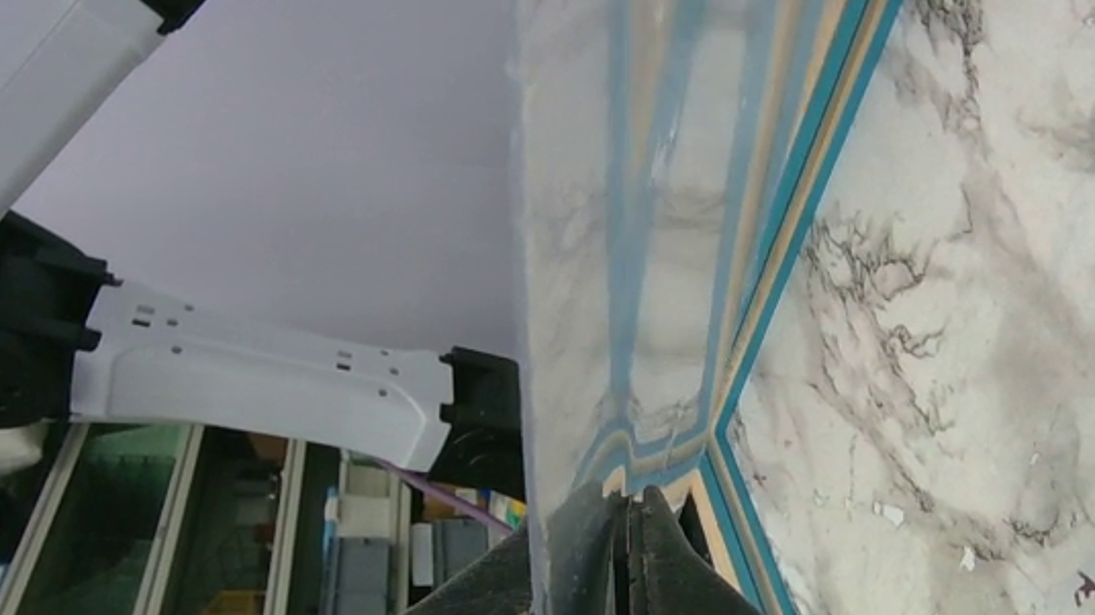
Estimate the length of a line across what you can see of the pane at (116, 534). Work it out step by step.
Real size ≈ 29.2 cm
Opposite edges: (58, 515), (153, 546)
Size in the image = sqrt((153 - 58)^2 + (546 - 515)^2) = 100 px
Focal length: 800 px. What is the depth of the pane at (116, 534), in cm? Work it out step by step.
Distance from the camera = focal length * real size / size in the image = 800 * 29.2 / 100 = 233.6 cm
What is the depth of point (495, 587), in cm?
9.2
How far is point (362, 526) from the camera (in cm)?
248.3
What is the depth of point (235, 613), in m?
2.336
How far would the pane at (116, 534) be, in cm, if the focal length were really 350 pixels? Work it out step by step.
Distance from the camera = focal length * real size / size in the image = 350 * 29.2 / 100 = 102.2 cm
